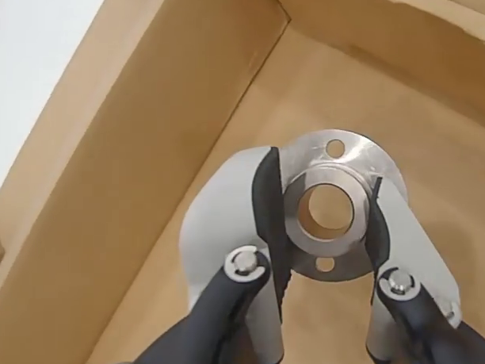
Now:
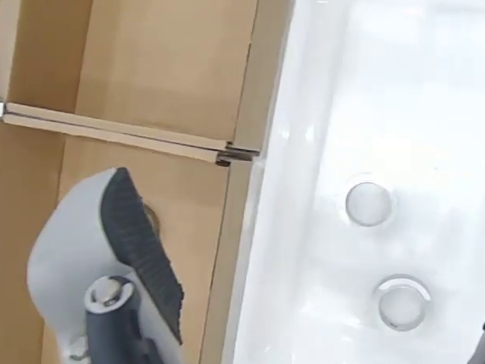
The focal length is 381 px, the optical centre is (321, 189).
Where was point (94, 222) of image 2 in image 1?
moved
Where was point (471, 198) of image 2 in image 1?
out of view
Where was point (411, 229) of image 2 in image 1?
out of view
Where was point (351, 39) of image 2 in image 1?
out of view
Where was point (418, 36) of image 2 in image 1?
out of view
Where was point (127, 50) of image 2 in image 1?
out of view
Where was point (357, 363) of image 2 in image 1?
out of view
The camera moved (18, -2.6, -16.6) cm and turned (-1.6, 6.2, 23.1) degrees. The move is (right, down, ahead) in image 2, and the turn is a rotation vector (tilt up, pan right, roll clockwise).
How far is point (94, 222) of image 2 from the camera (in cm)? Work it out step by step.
Same point in image 1: it moved, so can't triangulate
Depth by eye ≈ 9.0 cm
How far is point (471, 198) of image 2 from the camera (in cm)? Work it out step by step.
Same point in image 1: out of view, so can't triangulate
Depth by eye ≈ 30.1 cm
